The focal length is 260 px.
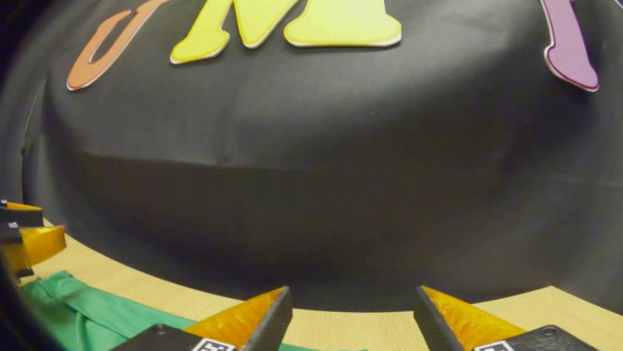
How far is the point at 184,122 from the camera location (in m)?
0.288

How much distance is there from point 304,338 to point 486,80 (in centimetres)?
38.4

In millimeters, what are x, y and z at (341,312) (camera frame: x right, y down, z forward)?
(29, 190, 262)

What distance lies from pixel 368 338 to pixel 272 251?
158mm

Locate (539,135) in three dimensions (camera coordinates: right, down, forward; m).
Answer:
(0.280, -0.062, 0.210)

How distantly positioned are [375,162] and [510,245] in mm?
221

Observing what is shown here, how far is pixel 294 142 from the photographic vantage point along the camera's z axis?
265mm

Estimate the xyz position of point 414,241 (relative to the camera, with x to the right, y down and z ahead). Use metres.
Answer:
(0.115, 0.086, 0.259)

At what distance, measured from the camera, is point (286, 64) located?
10.67 inches

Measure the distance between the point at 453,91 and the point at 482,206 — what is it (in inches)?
6.17

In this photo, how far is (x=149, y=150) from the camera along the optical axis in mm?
291

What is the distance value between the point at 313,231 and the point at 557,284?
16.06 inches

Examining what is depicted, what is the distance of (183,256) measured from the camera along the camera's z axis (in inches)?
11.85

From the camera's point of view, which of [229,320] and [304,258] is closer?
[229,320]

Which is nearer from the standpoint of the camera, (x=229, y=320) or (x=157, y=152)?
(x=229, y=320)

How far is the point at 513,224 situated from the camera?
23.2cm

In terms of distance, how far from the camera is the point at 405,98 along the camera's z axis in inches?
9.49

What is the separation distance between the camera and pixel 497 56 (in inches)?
8.20

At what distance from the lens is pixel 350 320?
244 millimetres

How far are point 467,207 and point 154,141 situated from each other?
412 millimetres

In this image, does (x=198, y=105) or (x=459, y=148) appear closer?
(x=459, y=148)
